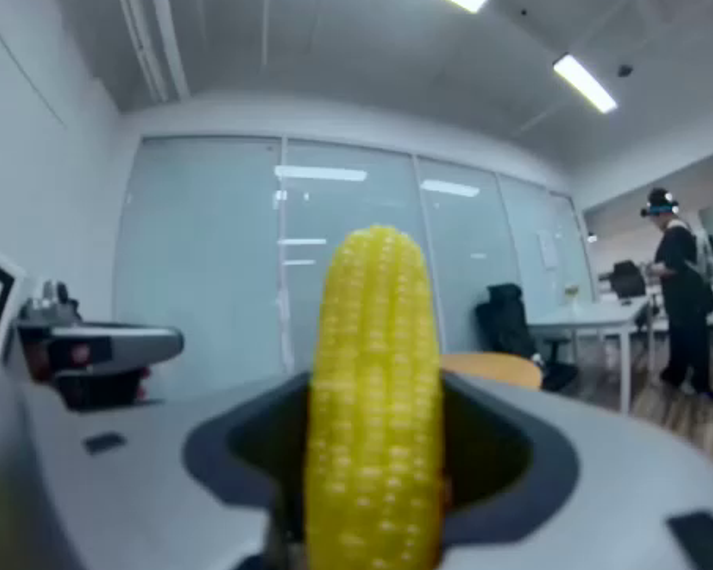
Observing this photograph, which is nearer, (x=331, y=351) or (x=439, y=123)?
(x=331, y=351)

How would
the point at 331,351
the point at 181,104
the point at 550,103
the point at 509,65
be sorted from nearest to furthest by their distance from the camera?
1. the point at 331,351
2. the point at 181,104
3. the point at 509,65
4. the point at 550,103

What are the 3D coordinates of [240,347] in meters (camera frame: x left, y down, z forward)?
(0.692, 0.377, 1.344)

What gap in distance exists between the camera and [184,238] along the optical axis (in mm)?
1305

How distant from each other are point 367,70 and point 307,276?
218.1 cm

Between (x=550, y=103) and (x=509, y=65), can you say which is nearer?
(x=509, y=65)

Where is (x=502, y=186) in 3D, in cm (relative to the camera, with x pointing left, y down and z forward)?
(-160.3, -106.0, 218.6)

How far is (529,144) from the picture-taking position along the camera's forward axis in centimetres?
253.4

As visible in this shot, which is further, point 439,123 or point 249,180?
point 439,123

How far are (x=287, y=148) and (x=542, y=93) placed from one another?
3.38 meters

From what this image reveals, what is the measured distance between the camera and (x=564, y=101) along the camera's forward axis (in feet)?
5.74

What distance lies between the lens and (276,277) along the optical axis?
4.766 feet

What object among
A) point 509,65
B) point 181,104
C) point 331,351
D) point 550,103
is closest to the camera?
point 331,351

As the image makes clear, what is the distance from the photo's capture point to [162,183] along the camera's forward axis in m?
1.28

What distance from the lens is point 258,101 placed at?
1.52m

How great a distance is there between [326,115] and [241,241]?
4.105 feet

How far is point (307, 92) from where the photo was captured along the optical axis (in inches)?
65.02

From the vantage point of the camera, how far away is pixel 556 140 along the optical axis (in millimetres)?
2759

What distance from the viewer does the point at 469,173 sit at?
6.731 ft

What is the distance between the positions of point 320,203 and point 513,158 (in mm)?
2552

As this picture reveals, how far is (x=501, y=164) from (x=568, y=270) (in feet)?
5.51

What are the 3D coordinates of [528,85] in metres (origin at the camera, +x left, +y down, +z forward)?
(-2.182, -2.520, 1.971)

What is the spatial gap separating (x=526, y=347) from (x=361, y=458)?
6.566 feet
